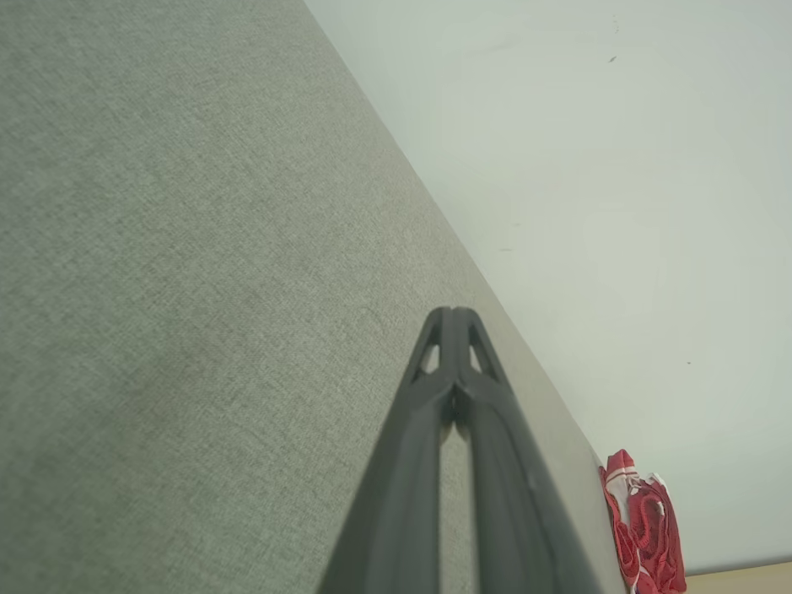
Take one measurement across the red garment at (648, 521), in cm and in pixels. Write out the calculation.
Physical size ≈ 9.2 cm
Edges: (613, 529), (675, 515)
Size in the image = √((675 - 613)² + (529 - 515)²) = 64 px
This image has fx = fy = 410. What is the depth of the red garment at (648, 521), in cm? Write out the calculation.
Depth = focal length × physical size / size in the image = 410 × 9.2 / 64 = 58.9 cm
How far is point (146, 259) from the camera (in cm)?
15.5
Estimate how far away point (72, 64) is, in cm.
15.8
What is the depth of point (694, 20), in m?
0.47
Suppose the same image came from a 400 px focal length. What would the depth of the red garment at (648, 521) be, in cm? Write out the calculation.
Depth = focal length × physical size / size in the image = 400 × 9.2 / 64 = 57.5 cm
